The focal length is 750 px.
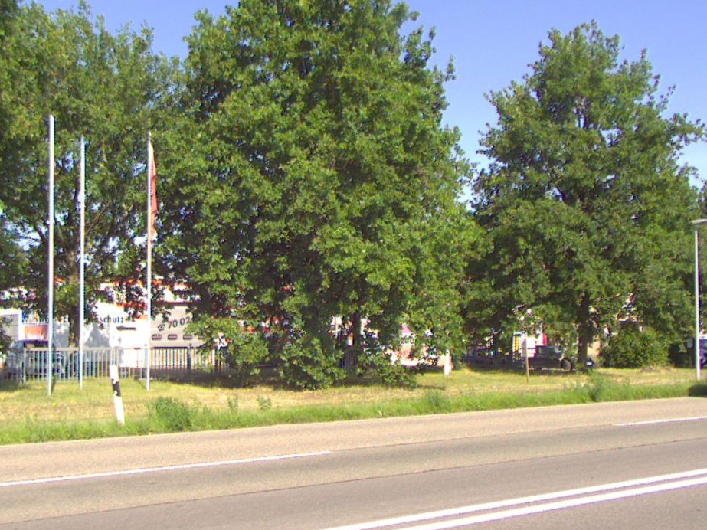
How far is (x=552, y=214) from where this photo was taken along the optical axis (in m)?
31.0

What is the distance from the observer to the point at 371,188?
71.4 feet

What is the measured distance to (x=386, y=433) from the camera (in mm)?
10605

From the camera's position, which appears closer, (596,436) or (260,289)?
(596,436)

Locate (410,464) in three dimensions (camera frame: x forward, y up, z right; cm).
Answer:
(808, -202, 58)

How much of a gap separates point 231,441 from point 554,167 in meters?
23.7

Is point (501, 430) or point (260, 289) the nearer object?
point (501, 430)

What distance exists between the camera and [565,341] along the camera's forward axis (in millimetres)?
30837

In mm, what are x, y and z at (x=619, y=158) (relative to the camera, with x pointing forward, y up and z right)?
(31924, 3869, 10005)

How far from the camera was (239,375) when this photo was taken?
2463 centimetres

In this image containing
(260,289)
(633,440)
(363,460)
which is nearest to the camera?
(363,460)

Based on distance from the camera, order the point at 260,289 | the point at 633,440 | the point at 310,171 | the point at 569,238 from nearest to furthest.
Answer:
1. the point at 633,440
2. the point at 310,171
3. the point at 260,289
4. the point at 569,238

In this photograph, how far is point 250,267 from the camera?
72.9 ft

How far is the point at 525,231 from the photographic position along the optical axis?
103ft

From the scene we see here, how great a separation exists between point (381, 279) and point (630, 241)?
13.7m

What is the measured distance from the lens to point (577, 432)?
1136 centimetres

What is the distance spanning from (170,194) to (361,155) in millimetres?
7491

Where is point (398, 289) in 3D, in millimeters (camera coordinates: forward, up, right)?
(21948, -662, 1190)

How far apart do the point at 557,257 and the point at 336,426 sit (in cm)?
2152

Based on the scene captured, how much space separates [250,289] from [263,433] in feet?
40.0

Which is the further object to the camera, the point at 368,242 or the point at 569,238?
the point at 569,238

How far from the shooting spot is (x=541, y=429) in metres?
11.4

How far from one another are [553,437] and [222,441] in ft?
14.3
